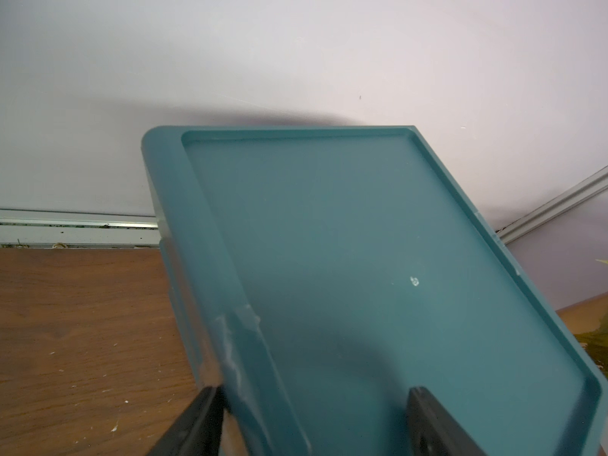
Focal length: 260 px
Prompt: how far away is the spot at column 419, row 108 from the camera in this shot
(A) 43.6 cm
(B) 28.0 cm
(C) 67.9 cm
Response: (B) 28.0 cm

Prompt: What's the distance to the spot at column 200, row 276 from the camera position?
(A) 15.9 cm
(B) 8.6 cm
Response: (B) 8.6 cm

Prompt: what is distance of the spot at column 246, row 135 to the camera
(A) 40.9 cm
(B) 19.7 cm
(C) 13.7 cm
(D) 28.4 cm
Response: (C) 13.7 cm

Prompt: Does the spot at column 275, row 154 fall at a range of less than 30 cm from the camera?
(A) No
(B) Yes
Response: (B) Yes

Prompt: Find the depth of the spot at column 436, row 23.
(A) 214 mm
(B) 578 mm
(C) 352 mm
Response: (A) 214 mm

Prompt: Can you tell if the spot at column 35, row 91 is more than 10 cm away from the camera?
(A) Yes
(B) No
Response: (A) Yes

